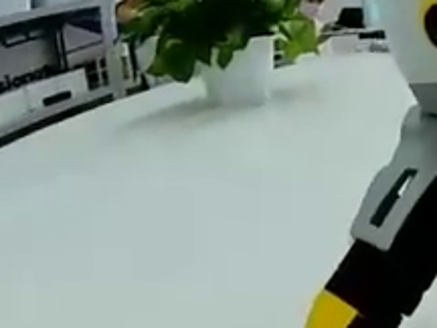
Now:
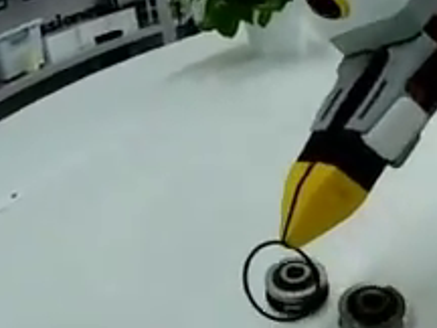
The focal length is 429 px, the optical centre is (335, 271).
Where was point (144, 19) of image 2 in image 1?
[94, 80]
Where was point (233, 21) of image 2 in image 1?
[188, 62]
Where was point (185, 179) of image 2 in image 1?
[126, 263]
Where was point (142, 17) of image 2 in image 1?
[92, 78]
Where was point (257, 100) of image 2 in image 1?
[223, 151]
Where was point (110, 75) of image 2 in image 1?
[56, 130]
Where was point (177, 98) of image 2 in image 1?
[121, 154]
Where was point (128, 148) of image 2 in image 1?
[54, 219]
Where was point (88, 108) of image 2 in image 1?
[19, 169]
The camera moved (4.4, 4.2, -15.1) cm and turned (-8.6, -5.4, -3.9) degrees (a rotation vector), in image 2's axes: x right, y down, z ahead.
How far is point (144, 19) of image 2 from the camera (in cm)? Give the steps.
Same point in image 1: (94, 80)
Lens distortion: too large to triangulate
Depth ≈ 230.0 cm
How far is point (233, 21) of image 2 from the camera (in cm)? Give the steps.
Same point in image 1: (188, 62)
Lens distortion: too large to triangulate
Depth ≈ 78.5 cm
